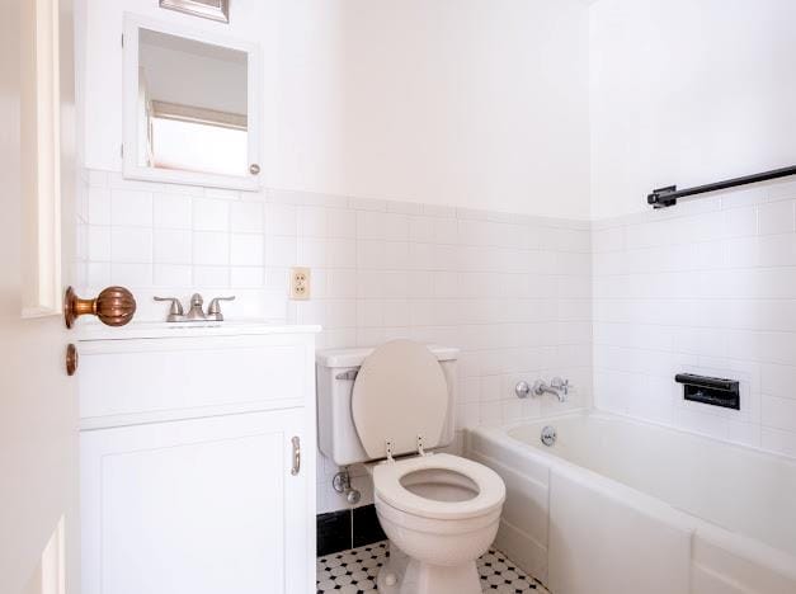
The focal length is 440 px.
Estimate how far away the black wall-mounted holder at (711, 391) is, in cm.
173.5
